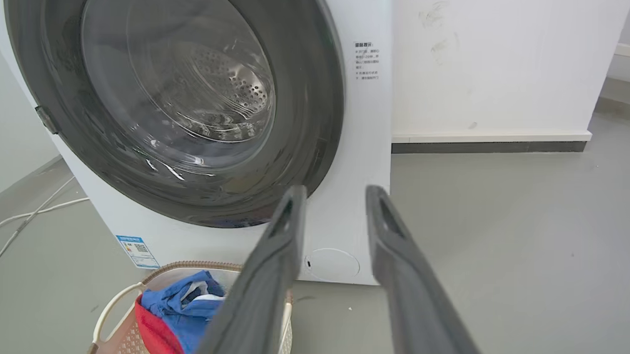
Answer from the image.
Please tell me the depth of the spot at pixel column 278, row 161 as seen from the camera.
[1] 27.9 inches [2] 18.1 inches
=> [2] 18.1 inches
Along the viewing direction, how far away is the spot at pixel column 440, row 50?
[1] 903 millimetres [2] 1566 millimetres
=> [1] 903 millimetres
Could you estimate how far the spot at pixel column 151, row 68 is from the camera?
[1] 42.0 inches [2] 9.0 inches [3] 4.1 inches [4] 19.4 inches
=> [4] 19.4 inches
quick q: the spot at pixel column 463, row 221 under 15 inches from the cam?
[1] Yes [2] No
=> [2] No
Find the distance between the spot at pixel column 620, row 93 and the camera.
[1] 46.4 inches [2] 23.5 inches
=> [1] 46.4 inches
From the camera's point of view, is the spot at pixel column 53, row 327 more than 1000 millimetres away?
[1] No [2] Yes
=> [1] No
